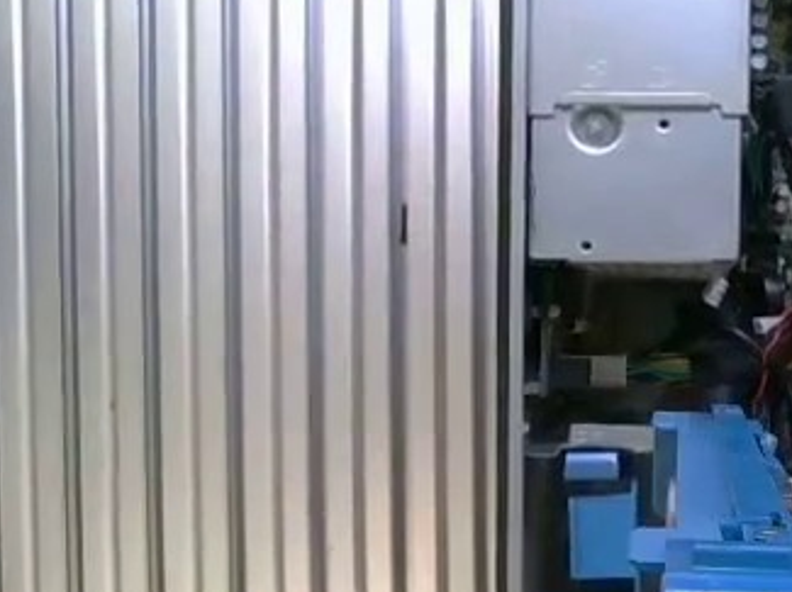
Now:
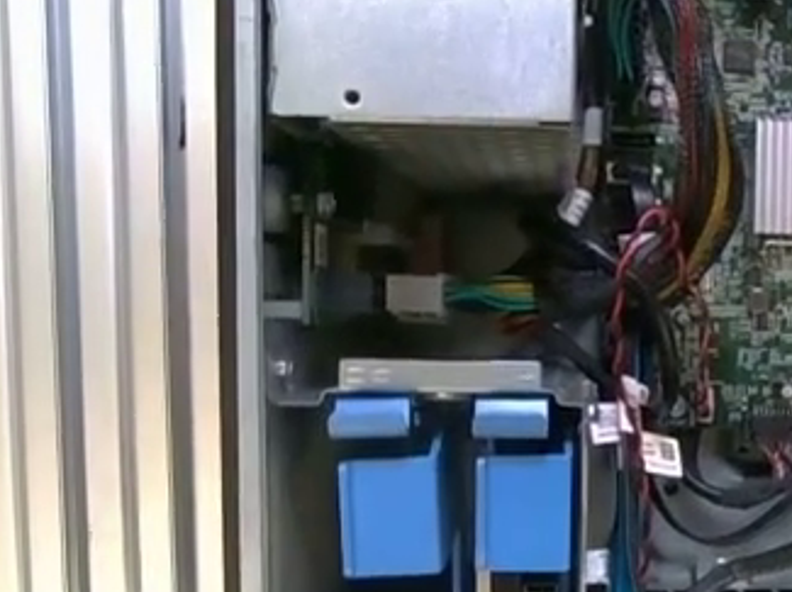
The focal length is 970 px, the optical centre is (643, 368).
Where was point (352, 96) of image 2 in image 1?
[586, 245]
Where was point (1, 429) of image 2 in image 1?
[266, 464]
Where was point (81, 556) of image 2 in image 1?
[324, 564]
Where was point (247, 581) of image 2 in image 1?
[510, 579]
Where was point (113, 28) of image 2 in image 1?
[355, 153]
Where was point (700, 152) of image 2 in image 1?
out of view
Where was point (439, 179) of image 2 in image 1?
[618, 279]
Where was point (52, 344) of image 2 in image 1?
[305, 398]
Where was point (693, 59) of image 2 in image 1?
out of view
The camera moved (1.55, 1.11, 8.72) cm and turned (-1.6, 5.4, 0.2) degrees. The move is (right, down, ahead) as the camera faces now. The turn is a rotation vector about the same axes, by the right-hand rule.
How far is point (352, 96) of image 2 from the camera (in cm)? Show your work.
Match in image 1: (586, 245)
Lens distortion: small
With the camera's turn undone = (586, 245) rotated by (1.6, -5.4, -0.2) degrees = (493, 216)
Shift in x = 493 - 352 = 141 px
Pixels from centre = 493 - 643 = -150 px
Depth = (focal length * move right - pixels from centre * move ahead) / shift = (970 * 1.55 - (-150) * 8.72) / 141 = (1503.5 - (-1308)) / 141 = 2811.5 / 141 = 19.9 cm
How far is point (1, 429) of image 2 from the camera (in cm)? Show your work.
Match in image 1: (266, 464)
Lens distortion: too large to triangulate
Depth ≈ 35.0 cm
